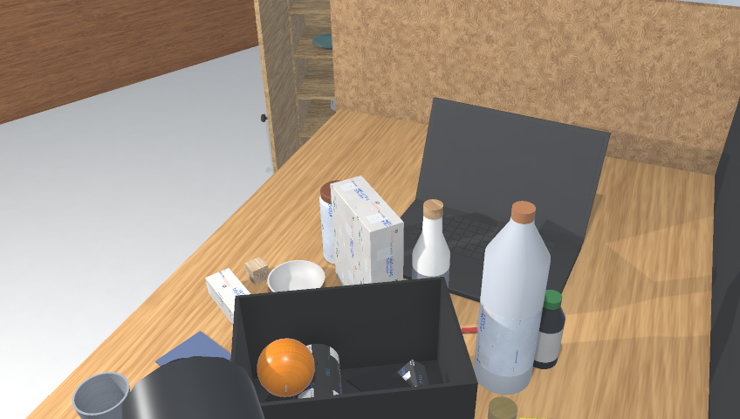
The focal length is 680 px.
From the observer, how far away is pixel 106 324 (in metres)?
2.095

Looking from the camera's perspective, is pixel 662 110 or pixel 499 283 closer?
pixel 499 283

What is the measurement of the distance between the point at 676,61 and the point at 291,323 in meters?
0.981

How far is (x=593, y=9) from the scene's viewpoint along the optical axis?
142.4 cm

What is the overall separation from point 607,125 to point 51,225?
199.6 cm

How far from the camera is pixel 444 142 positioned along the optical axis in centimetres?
138.7

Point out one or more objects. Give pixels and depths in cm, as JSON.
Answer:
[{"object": "bottle", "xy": [550, 331], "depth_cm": 101.5}, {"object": "box", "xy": [365, 235], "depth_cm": 104.7}, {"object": "block", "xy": [256, 271], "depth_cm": 122.6}]

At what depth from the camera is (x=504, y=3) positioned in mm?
1491

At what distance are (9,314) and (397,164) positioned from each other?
1.390 m

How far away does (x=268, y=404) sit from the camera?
0.804 meters

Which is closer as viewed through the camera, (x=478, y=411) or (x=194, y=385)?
(x=194, y=385)

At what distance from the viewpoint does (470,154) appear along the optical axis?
1367 millimetres

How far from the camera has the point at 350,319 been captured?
1008 mm

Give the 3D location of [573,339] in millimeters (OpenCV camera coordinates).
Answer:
(333, 212, 1114)

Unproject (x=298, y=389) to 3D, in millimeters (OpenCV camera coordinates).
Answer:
(-94, 237, 898)

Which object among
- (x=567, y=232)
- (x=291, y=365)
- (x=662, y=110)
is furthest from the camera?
(x=662, y=110)

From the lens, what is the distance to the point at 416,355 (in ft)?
3.503

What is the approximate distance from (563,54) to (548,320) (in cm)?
72.3
